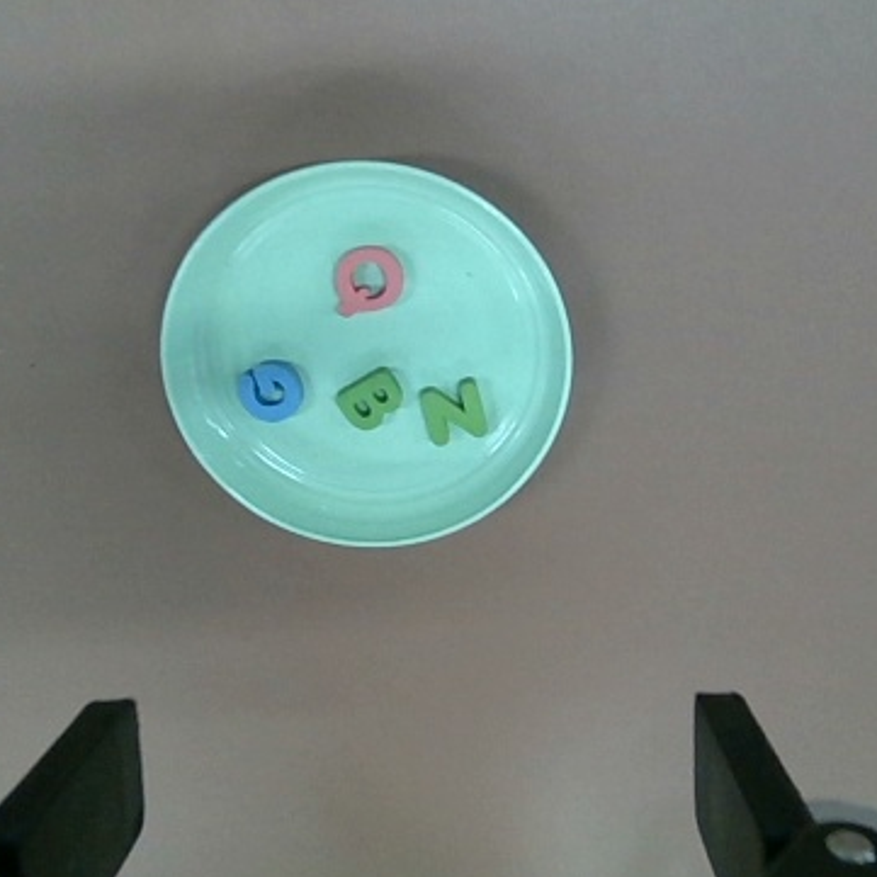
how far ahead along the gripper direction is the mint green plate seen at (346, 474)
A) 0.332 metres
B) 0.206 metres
A) 0.332 metres
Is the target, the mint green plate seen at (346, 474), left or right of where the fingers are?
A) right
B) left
B) left
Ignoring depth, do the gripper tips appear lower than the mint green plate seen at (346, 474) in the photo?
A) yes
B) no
A) yes
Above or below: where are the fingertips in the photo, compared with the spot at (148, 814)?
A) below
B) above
B) above
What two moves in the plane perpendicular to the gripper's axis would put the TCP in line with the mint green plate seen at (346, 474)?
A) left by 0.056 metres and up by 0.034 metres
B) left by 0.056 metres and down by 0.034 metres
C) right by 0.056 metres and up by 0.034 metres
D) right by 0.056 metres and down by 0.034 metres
B) left by 0.056 metres and down by 0.034 metres
